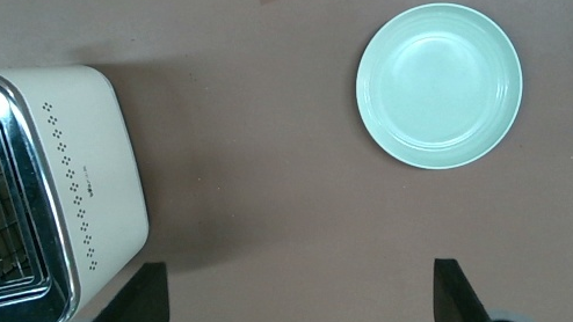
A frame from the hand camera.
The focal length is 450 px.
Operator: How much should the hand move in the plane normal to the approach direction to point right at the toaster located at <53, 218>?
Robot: Left by 23.4 cm / down by 6.0 cm.
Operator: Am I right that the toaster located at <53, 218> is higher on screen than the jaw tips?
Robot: Yes.
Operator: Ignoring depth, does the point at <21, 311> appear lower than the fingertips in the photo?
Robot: Yes.
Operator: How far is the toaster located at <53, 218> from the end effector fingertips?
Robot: ~32.7 cm.
